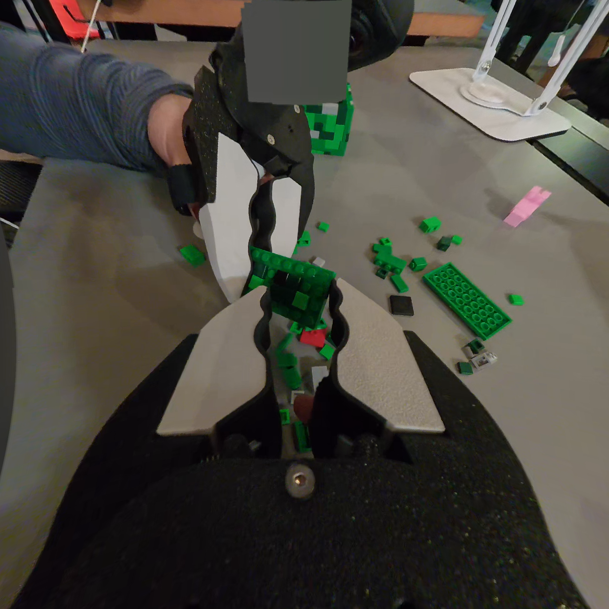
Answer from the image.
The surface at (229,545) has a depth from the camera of 4 centimetres.
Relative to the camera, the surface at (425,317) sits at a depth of 19 centimetres.
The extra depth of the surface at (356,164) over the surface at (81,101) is 9 centimetres.
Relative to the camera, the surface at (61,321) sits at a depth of 17 centimetres.
